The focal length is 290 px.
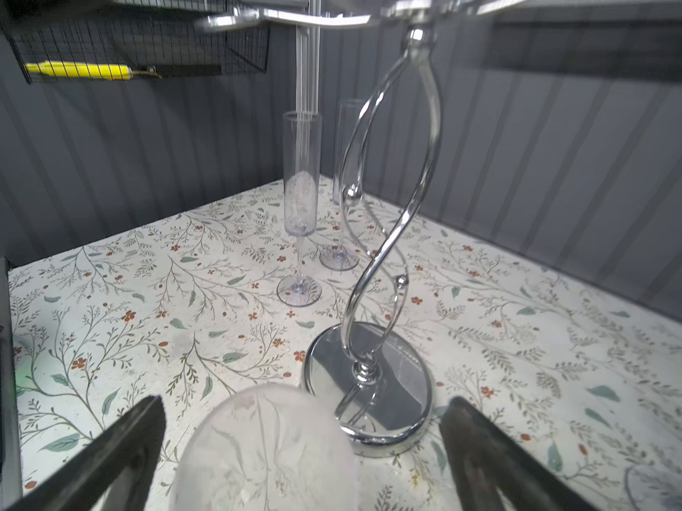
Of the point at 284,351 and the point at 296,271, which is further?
the point at 296,271

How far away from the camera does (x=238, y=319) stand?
39.7cm

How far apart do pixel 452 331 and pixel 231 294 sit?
32.7 centimetres

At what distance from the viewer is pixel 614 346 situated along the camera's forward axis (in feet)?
1.41

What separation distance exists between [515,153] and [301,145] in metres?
0.43

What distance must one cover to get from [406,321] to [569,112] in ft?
1.31

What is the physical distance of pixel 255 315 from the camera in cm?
40.6

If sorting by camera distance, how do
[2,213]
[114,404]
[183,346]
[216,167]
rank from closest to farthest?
1. [114,404]
2. [183,346]
3. [2,213]
4. [216,167]

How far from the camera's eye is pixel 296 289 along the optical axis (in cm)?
45.1

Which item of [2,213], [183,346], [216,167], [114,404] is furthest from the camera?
[216,167]

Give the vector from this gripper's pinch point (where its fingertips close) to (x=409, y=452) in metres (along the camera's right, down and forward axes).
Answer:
(0.078, 0.131, 0.198)

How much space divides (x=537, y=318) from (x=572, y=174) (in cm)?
23.8

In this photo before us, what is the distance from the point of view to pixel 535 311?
469mm

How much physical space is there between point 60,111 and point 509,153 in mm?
801

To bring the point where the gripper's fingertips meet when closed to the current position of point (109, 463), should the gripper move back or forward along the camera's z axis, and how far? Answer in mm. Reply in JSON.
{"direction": "back", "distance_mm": 34}

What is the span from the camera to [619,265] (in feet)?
1.74

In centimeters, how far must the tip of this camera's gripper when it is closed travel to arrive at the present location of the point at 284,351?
28.5

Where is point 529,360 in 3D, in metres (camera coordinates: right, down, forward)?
(0.231, 0.122, 0.397)

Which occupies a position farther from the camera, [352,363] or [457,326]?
[457,326]

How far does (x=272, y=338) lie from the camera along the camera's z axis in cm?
37.8

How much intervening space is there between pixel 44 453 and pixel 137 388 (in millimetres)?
87

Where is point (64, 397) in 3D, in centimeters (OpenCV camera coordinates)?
(-30.9, 15.0, 28.3)

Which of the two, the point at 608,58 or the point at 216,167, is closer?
the point at 608,58

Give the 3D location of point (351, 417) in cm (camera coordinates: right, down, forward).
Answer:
(0.8, 15.4, 29.8)

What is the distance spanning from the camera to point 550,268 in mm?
558

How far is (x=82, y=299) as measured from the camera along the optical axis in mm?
392

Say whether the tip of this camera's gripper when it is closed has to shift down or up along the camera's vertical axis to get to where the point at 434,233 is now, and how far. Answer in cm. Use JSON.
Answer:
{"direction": "up", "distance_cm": 9.1}
